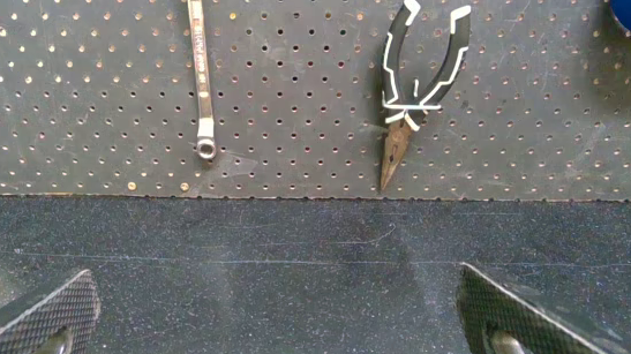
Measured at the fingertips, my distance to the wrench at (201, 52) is 9.7 in.
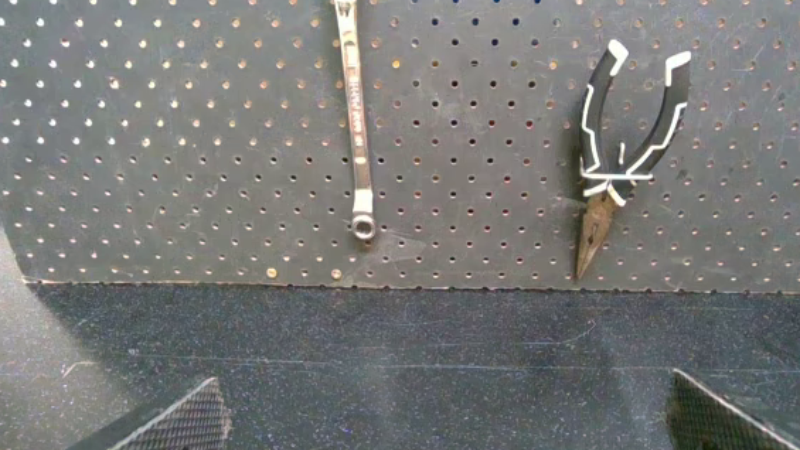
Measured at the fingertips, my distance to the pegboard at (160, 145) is 12.5 in.
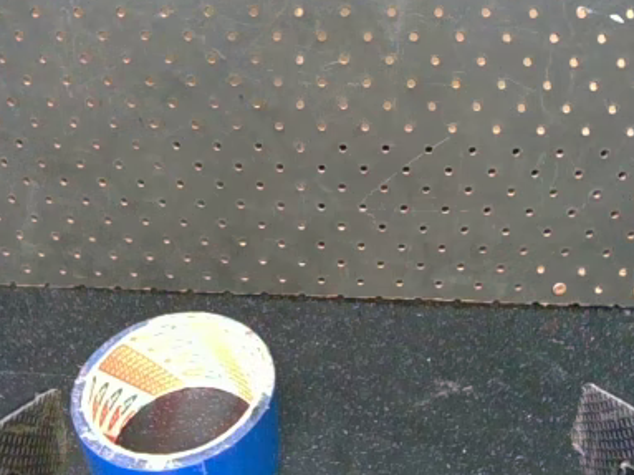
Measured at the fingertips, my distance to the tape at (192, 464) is 5.2 in.
